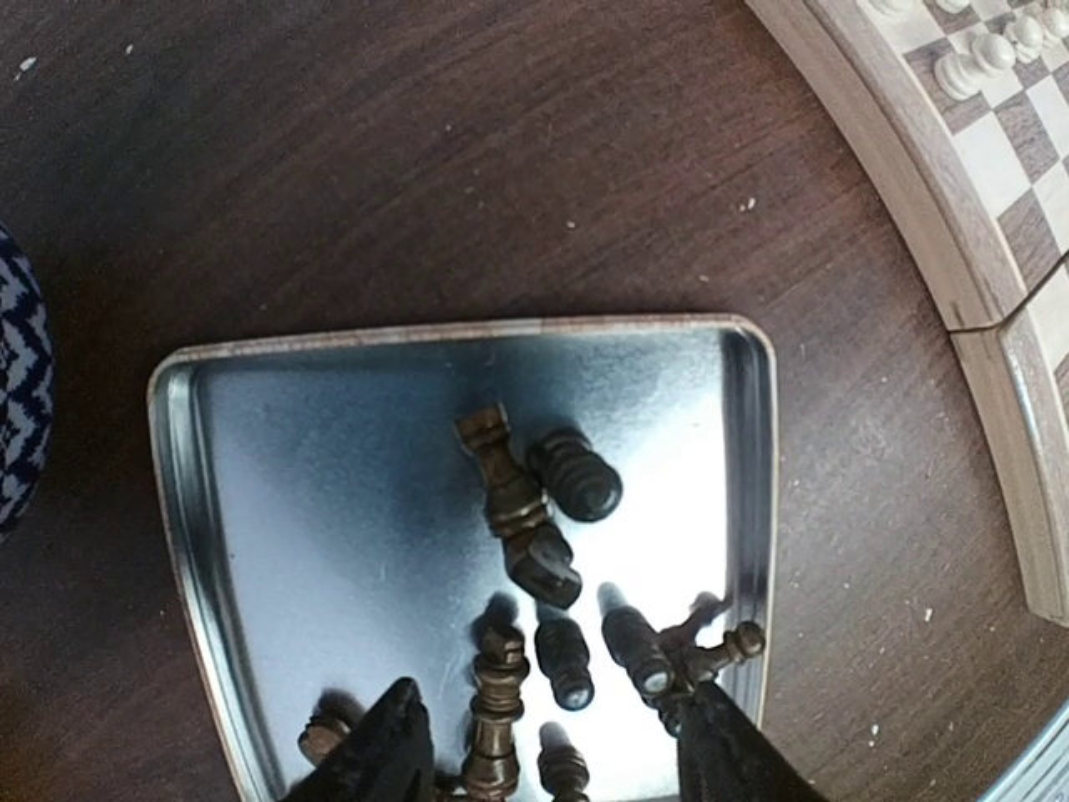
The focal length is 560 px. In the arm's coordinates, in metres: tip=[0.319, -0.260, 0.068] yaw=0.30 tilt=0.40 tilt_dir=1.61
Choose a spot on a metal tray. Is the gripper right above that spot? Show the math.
Metal tray: at (336, 555)
Spot straight below the gripper: (532, 599)
Gap right in the image ≈ -0.055 m
Gap up in the image ≈ 0.013 m
Image right, in the arm's axes = (cos(yaw), sin(yaw)) = (cos(0.30), sin(0.30)) = (0.955, 0.296)
Image up, in the arm's axes = (-sin(yaw), cos(yaw)) = (-0.296, 0.955)
Move = gap right × image right + gap up × image up = -0.055 × (0.955, 0.296) + 0.013 × (-0.296, 0.955) = (-0.056, -0.004) m
New position = tip + move = (0.319, -0.260) + (-0.056, -0.004) = (0.263, -0.264) m
Distance to move = √((-0.056)² + (-0.004)²) = 0.056 m
Lined up (within 0.02 m)? 0.056 ≥ 0.02, so no
